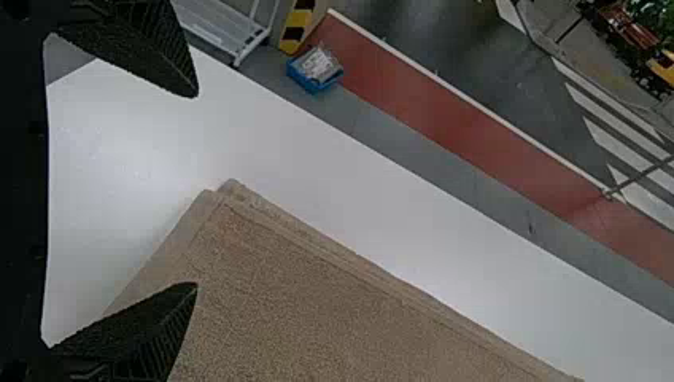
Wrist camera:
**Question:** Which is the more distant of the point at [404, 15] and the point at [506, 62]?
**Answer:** point at [506, 62]

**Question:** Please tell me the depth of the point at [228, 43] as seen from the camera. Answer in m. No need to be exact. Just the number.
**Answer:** 1.7

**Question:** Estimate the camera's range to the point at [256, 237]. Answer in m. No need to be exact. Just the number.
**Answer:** 0.3

